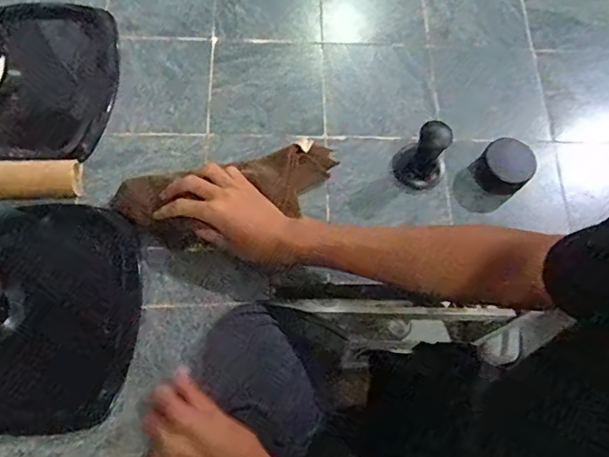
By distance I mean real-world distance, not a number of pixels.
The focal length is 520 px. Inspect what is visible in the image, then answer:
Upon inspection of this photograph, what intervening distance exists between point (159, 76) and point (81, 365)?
37.3 centimetres

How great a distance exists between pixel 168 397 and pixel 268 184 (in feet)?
0.840

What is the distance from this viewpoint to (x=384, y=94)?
69.8 centimetres

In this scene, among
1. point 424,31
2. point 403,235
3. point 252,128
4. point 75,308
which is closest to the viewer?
point 403,235

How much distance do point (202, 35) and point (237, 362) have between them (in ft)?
1.468

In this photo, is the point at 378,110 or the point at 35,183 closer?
the point at 35,183

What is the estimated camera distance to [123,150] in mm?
645

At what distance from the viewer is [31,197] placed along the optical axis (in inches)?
24.04

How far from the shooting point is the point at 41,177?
605 millimetres

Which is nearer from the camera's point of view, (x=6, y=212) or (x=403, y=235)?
(x=403, y=235)

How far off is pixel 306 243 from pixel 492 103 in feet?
1.174

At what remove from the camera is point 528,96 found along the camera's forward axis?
2.370 feet

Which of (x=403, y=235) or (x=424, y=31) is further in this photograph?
(x=424, y=31)

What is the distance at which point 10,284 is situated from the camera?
22.37 inches

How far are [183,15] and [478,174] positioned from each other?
0.458 metres

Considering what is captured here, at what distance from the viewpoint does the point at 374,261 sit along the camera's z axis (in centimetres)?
52.3

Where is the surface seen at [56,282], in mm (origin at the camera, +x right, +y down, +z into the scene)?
(-272, 59, 575)

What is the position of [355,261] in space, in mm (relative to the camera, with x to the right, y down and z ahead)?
(52, 33, 529)

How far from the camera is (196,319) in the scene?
0.577 meters

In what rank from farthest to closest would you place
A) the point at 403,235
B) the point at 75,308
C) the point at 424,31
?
the point at 424,31, the point at 75,308, the point at 403,235

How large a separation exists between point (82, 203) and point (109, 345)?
17.6cm

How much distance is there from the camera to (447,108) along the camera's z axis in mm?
704

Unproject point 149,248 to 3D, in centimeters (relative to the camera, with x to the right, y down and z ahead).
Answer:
(-17.9, 2.3, 60.3)
